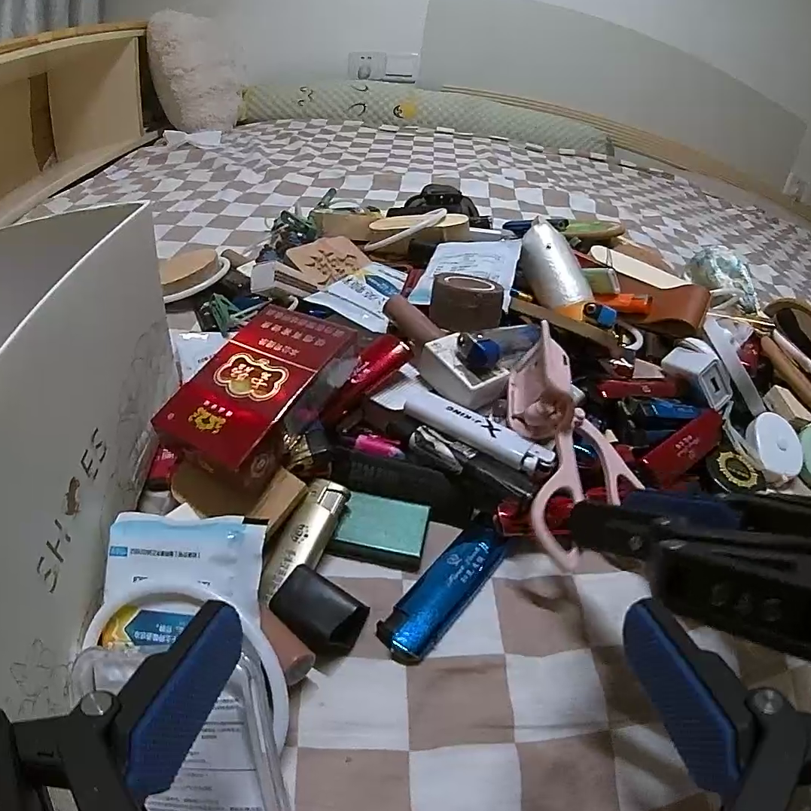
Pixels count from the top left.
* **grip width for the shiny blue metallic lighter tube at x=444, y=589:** 2.3 cm.
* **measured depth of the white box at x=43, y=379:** 10.3 cm.
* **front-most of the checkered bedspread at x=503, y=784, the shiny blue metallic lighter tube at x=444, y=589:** The checkered bedspread.
